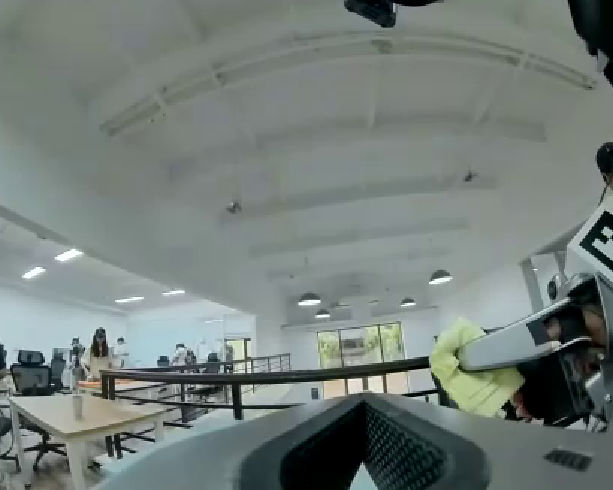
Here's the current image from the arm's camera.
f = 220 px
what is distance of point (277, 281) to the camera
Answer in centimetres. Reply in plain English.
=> Measured from the camera, point (277, 281) is 644 cm away.
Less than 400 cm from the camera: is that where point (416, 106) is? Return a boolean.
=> true
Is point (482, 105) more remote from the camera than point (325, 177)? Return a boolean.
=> false
